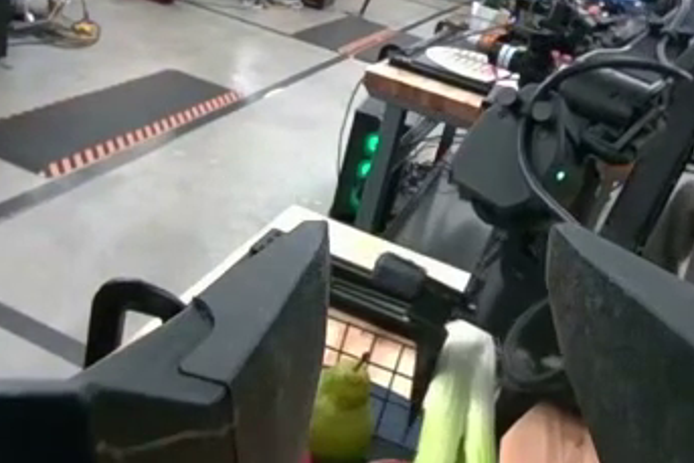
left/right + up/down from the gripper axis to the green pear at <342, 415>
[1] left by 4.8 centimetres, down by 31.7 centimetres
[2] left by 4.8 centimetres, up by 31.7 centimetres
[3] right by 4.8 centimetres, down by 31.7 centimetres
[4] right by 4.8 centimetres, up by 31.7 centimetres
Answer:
1
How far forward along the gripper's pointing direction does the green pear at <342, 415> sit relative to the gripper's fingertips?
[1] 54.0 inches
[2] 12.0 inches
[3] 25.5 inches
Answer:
2
